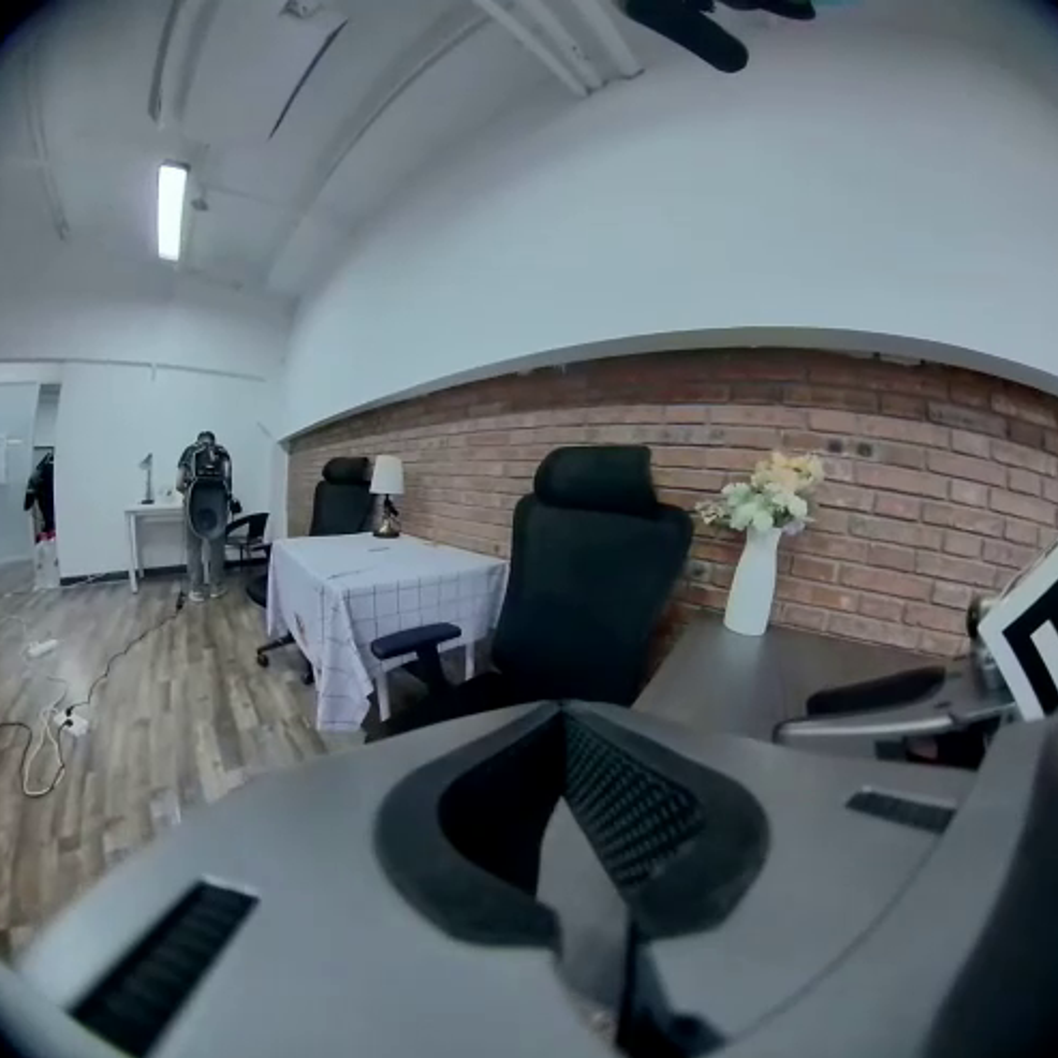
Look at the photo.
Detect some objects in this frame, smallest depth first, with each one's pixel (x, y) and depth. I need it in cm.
flower bouquet: [773, 503], 54.4 cm
white flower vase: [750, 601], 63.0 cm
checkered tablecloth: [335, 595], 66.6 cm
black office chair: [597, 563], 81.3 cm
table lamp: [387, 479], 132.1 cm
black office chair: [344, 498], 160.1 cm

